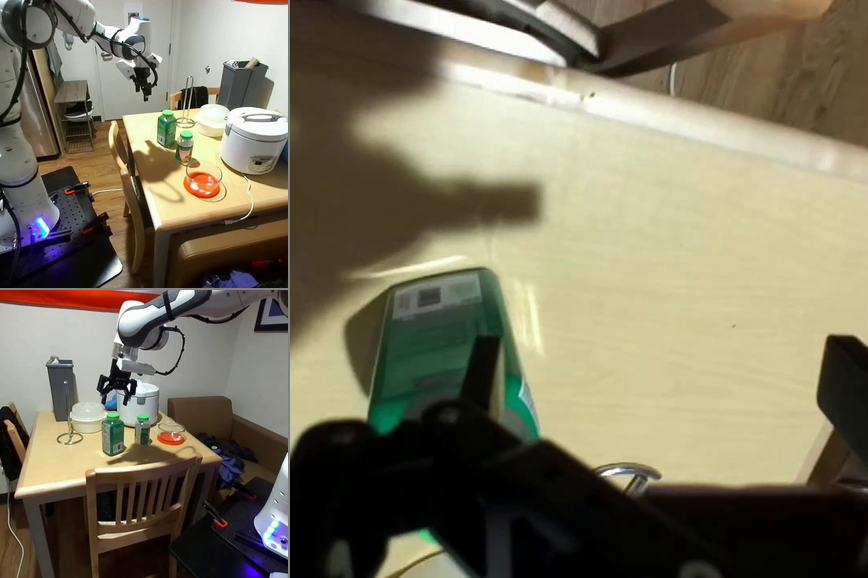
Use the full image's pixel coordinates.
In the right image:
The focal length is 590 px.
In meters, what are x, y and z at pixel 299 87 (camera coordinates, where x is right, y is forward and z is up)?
(-0.178, 0.366, 0.128)

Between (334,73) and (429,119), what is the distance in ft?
0.212

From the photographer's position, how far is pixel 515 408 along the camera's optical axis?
30.3cm

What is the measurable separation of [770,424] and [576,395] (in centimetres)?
20.1

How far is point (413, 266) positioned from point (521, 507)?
36.4 centimetres

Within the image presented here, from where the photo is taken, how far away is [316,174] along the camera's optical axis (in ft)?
1.275

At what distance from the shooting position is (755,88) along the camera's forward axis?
1214 mm

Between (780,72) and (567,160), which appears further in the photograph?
(780,72)

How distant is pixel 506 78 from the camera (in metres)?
0.393

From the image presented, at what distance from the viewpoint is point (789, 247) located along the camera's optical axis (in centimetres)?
49.9

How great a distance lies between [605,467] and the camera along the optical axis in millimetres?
550

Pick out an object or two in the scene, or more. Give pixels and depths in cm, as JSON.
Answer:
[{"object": "large bottle", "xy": [434, 329], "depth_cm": 35.7}]

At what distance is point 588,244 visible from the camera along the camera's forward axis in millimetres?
456

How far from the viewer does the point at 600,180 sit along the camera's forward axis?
0.437m

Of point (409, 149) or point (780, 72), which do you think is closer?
point (409, 149)

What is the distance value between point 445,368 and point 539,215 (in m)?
0.163

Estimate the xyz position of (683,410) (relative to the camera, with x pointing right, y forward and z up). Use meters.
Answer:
(0.095, 0.545, -0.112)

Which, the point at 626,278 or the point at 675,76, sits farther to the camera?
the point at 675,76
